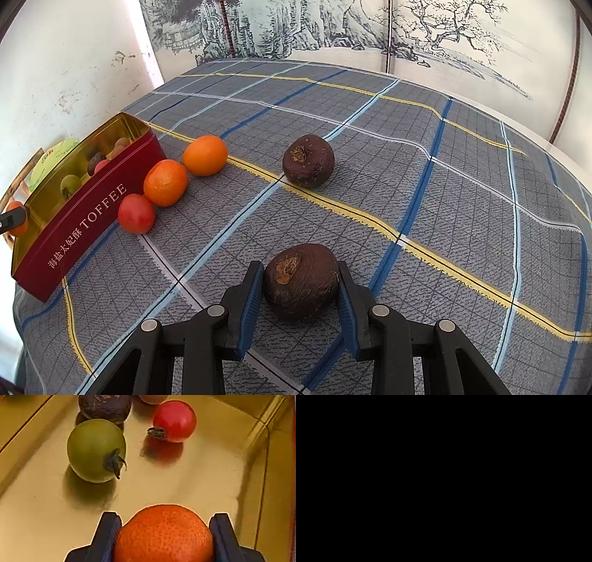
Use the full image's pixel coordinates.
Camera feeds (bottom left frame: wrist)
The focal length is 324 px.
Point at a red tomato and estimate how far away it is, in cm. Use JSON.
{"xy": [175, 422], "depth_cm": 22.1}
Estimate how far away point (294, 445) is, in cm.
20.8
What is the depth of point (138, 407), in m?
0.255
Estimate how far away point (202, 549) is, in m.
0.096
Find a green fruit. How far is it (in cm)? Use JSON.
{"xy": [96, 451], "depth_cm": 17.4}
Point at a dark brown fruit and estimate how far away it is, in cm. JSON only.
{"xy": [106, 398], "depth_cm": 21.8}
